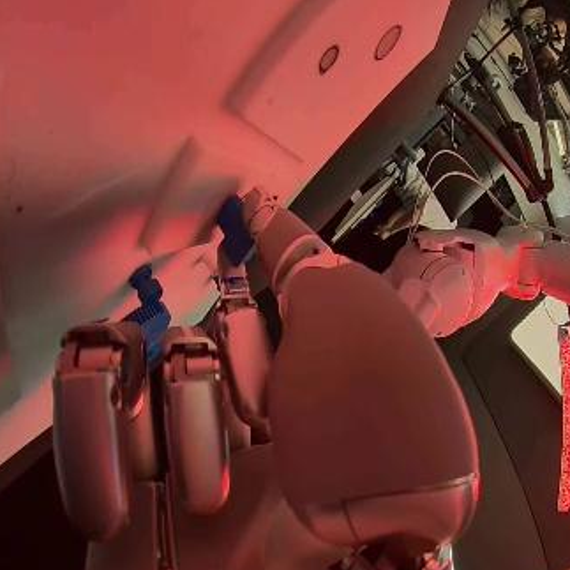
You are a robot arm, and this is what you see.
From where the picture was taken, the surface at (105,285) is about 98 mm away.
Given the surface at (126,267) and the surface at (96,232), the farther one from the lens is the surface at (126,267).
From the surface at (235,97) to the surface at (235,67) it is 11 mm.
The range from the camera to the surface at (235,67) is 70 mm.
